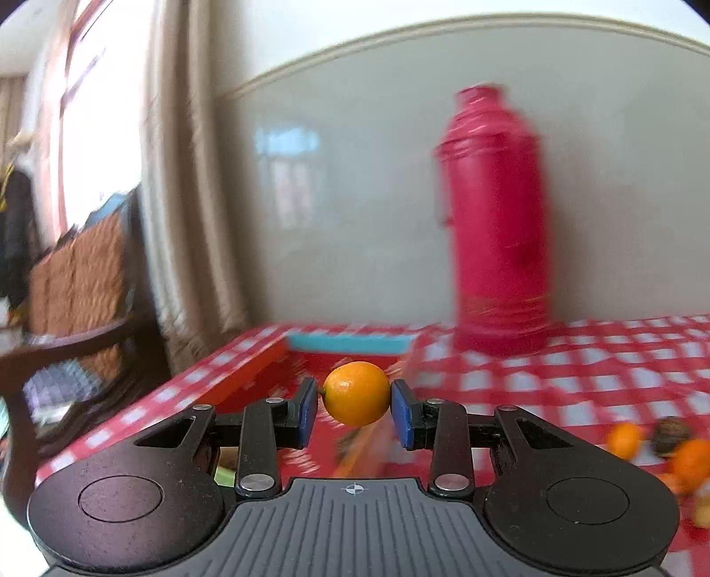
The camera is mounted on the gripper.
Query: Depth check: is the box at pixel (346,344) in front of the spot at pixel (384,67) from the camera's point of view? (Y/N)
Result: Y
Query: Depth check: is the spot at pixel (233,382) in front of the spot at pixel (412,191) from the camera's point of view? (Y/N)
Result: Y
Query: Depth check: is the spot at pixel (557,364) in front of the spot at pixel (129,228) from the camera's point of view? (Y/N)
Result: Y
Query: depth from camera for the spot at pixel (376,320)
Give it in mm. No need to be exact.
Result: approx. 622 mm
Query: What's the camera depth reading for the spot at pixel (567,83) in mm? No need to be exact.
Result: approx. 369 mm
